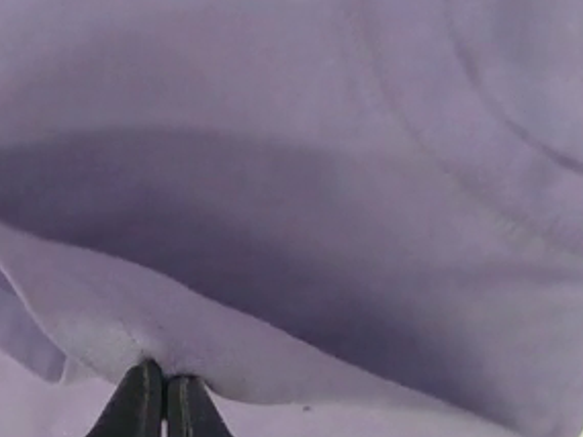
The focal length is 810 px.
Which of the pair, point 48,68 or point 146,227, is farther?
point 146,227

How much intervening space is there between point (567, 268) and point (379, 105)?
0.248 ft

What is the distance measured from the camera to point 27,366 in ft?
0.86

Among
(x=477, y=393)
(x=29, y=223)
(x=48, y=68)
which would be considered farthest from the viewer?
(x=477, y=393)

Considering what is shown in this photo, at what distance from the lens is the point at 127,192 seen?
0.787 feet

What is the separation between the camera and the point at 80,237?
0.25 m

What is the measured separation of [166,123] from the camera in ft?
0.76

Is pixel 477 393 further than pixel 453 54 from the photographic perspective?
Yes

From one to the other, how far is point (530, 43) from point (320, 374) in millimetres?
110

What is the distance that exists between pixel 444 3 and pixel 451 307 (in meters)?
0.09

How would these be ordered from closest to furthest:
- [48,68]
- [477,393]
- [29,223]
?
[48,68] → [29,223] → [477,393]

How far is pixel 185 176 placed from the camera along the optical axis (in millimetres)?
238

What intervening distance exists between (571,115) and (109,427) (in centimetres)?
16.9

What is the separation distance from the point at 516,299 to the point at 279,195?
81 mm

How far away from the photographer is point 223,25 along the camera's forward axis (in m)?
0.22

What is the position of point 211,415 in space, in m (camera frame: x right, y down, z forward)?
(-0.011, 0.028, 0.113)

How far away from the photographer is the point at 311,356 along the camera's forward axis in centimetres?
25.1

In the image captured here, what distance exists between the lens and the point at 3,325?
0.25 metres

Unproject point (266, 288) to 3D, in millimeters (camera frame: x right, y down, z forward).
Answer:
(-8, 22, 256)

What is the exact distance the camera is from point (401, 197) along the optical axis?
0.24 m

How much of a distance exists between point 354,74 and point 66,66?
79 mm

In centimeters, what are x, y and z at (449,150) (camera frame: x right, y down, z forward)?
(4.3, -1.9, 23.5)

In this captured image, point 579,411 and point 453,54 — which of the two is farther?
point 579,411
